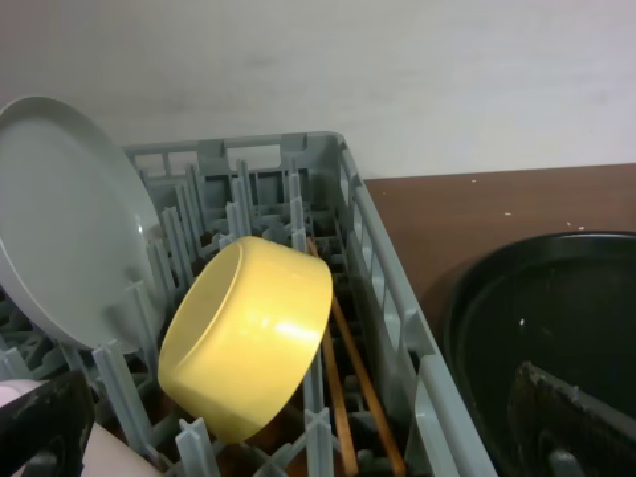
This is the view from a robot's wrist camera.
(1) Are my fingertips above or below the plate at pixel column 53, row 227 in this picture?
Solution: Below.
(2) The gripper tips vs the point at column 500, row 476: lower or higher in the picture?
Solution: Higher.
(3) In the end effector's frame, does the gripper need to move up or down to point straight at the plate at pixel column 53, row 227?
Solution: Down.
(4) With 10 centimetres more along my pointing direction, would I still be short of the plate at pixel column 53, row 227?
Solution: Yes.
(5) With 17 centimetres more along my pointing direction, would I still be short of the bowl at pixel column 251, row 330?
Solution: No.
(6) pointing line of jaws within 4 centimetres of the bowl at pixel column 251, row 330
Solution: No.
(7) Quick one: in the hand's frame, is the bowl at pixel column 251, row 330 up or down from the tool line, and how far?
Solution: Down 5.2 centimetres.
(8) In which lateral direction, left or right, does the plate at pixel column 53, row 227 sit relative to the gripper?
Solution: Left.
